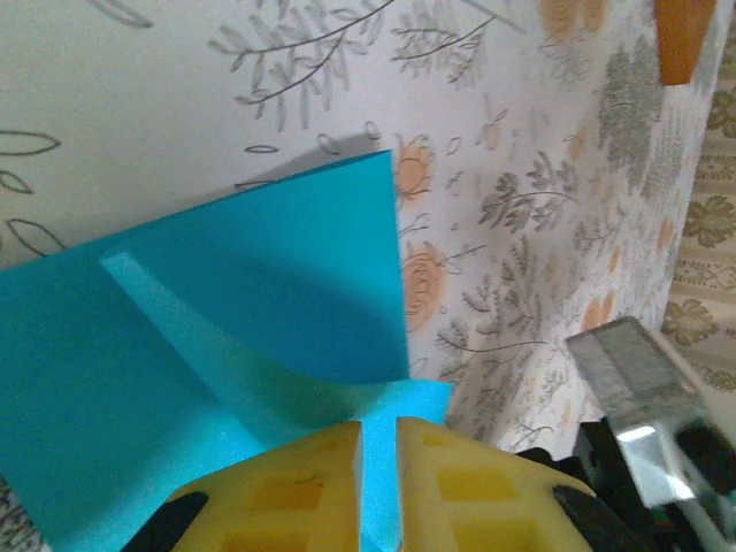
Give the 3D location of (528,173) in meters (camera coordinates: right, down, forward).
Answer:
(0.067, -0.044, 0.191)

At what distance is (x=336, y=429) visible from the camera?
0.278 feet

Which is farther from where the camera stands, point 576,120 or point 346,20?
point 576,120

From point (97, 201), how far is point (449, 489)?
0.073 m

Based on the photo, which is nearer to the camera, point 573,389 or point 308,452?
point 308,452

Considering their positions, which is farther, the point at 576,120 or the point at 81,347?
the point at 576,120

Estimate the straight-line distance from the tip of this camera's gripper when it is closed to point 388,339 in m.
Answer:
0.045

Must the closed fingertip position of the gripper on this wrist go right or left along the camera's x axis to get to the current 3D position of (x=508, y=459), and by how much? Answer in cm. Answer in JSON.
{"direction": "right", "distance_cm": 2.0}

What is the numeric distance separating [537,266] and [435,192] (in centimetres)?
10.1

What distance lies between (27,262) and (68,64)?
3.0 cm

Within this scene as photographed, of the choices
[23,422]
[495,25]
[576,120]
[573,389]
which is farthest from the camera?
[573,389]

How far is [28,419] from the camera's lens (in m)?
0.069

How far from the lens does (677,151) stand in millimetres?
432

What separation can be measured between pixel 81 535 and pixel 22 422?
1.01 inches

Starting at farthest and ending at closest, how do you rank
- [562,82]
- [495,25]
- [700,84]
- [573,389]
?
1. [700,84]
2. [573,389]
3. [562,82]
4. [495,25]

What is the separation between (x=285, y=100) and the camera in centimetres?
9.6

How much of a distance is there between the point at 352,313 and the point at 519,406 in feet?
0.530

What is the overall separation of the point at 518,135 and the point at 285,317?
4.98 inches

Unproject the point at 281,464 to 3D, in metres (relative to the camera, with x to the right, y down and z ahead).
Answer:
(-0.015, 0.030, 0.072)

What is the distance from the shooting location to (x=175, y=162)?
3.20 inches

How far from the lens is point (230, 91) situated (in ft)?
0.282

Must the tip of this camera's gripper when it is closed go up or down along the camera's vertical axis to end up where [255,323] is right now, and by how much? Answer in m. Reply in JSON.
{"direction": "up", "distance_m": 0.024}

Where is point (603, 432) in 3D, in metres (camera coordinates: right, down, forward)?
(0.094, 0.063, 0.180)

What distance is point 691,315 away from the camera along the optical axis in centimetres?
61.3

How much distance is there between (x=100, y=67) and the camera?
0.228ft

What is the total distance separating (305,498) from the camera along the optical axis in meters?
0.063

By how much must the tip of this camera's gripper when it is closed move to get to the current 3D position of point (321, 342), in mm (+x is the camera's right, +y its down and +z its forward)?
(-15, -18, 21)
